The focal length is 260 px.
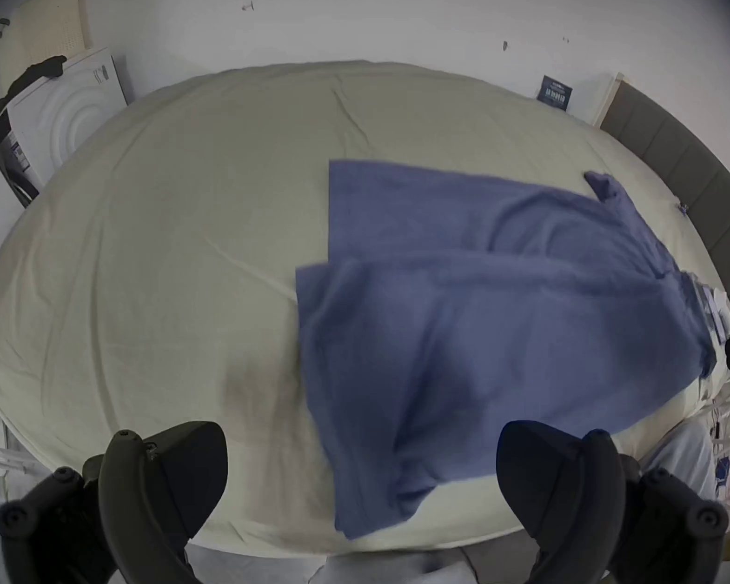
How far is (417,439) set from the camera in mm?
143

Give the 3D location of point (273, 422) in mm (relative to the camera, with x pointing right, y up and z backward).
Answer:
(-57, -81, -145)

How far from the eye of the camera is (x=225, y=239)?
21.8cm

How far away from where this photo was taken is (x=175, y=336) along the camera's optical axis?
6.58 inches

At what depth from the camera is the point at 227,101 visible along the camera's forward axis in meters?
0.425

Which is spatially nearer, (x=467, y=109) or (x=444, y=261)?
(x=444, y=261)

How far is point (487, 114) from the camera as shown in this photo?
452mm

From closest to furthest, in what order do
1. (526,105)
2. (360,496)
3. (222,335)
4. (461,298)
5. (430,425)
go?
(360,496), (430,425), (222,335), (461,298), (526,105)

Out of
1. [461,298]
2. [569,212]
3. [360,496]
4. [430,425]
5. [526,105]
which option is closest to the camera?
[360,496]

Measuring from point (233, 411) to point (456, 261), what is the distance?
19.8 centimetres

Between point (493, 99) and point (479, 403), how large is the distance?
78.0 cm

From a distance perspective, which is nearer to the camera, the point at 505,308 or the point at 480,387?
the point at 480,387

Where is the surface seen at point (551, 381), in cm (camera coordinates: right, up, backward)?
(14.2, -6.7, -16.1)

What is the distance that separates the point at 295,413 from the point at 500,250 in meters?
0.218

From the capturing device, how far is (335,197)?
25.2cm

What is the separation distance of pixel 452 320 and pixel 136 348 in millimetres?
249

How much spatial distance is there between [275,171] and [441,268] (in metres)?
0.215

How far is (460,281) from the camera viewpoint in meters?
0.200

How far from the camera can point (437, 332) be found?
0.581ft

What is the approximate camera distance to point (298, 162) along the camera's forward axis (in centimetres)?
28.5

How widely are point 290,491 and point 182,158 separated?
42.6cm

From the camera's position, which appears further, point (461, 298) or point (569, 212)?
point (569, 212)

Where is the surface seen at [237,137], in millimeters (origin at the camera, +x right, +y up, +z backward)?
(-188, 231, -322)
